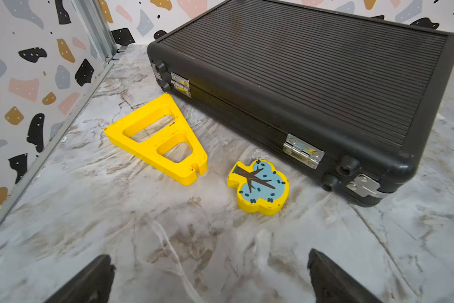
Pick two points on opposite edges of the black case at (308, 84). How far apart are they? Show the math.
Real size ≈ 28.8 cm
Edge pixels: (166, 34), (431, 127)
Size in pixels = √((431 − 166)² + (127 − 34)²) = 281 px
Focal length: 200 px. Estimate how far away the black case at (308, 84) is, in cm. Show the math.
Depth = focal length × real size ÷ size in pixels = 200 × 28.8 ÷ 281 = 20.5 cm
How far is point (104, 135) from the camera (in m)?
0.261
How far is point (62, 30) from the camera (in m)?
0.345
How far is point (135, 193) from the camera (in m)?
0.206
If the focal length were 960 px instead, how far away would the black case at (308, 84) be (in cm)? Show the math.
Depth = focal length × real size ÷ size in pixels = 960 × 28.8 ÷ 281 = 98.4 cm
